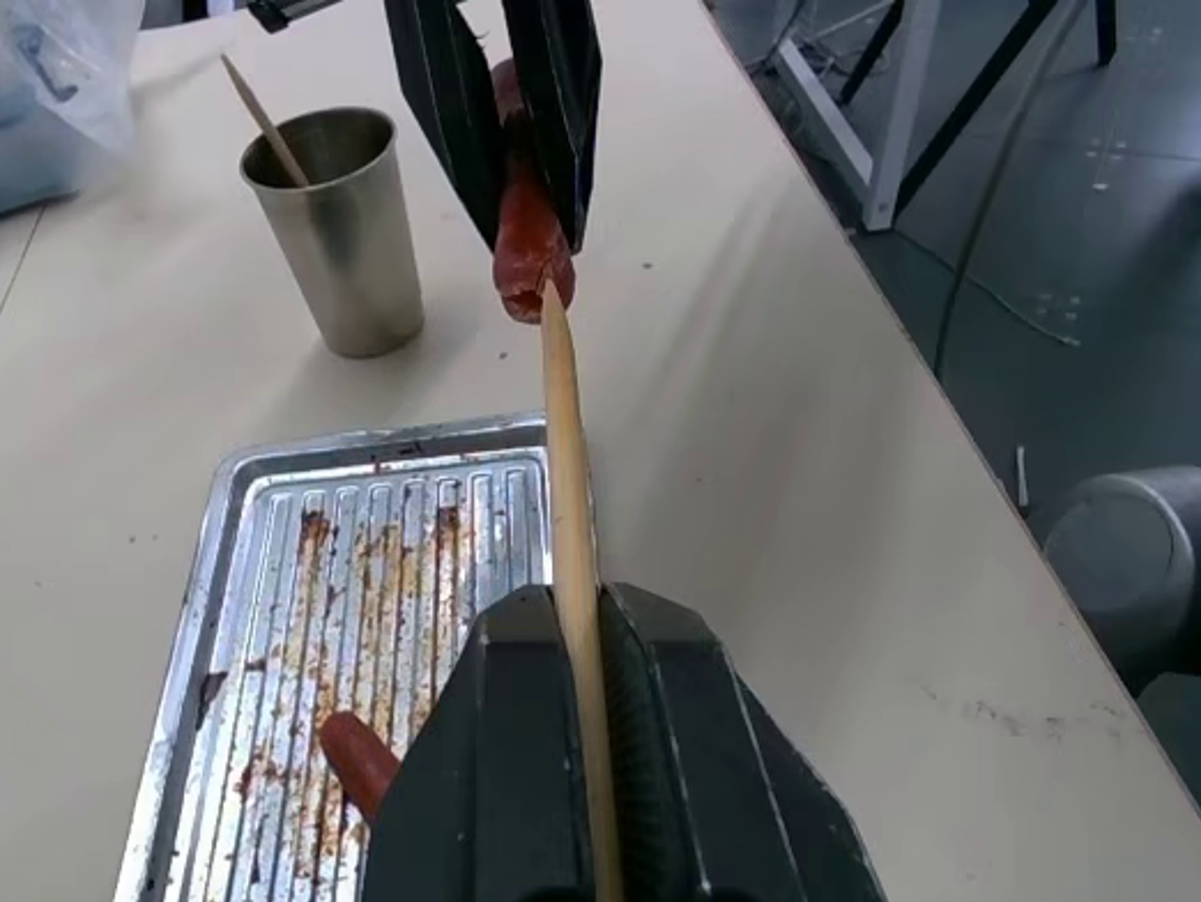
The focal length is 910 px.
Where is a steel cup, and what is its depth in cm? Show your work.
Pixel: (343, 233)
Edge pixels: (312, 114), (351, 355)
Size in pixels = √((351 - 312)² + (355 - 114)²) = 244 px
Real size ≈ 9.7 cm
Depth = focal length · real size / size in pixels = 910 · 9.7 / 244 = 36.2 cm
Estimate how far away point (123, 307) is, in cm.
45.3
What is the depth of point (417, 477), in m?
0.331
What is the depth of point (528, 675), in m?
0.073
